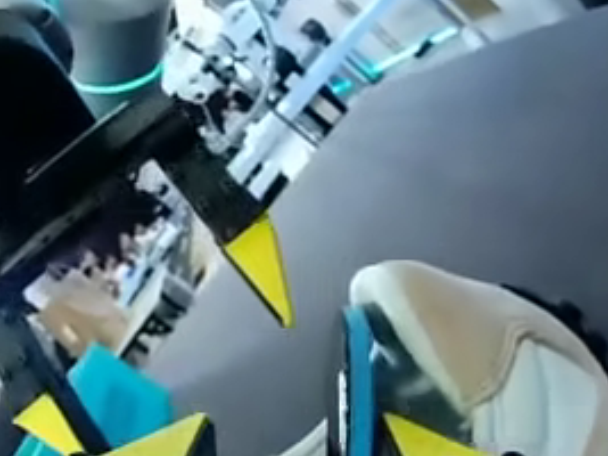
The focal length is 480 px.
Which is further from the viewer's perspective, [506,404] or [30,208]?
[30,208]

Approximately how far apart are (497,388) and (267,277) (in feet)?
0.304

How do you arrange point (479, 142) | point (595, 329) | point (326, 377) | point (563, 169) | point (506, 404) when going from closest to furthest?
point (506, 404)
point (595, 329)
point (563, 169)
point (326, 377)
point (479, 142)

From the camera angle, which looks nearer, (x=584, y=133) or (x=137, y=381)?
(x=584, y=133)

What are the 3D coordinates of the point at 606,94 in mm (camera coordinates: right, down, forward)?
(212, -94, 280)

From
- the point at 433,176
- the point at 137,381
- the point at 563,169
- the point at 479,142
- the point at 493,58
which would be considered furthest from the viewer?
the point at 137,381

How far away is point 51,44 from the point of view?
0.220 m

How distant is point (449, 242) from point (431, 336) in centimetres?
25.2

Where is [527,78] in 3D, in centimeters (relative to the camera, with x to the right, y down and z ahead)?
(20.8, -14.0, 40.1)

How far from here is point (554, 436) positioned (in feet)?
0.310

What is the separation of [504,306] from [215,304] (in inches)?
29.08

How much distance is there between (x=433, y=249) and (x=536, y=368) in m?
0.258

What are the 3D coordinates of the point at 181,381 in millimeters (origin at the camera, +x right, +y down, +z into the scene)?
(-179, 224, 663)

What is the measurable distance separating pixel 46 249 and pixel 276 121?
230.9 centimetres

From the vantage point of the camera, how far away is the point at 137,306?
7.192 feet

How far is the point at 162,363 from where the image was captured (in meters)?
0.833

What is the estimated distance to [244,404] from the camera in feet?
1.439

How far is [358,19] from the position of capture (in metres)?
2.352

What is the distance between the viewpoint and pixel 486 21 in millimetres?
1865

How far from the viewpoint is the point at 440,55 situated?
3625 millimetres

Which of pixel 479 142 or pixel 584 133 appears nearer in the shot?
pixel 584 133

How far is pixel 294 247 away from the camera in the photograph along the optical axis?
0.651 meters

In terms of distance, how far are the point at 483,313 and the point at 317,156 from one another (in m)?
0.831
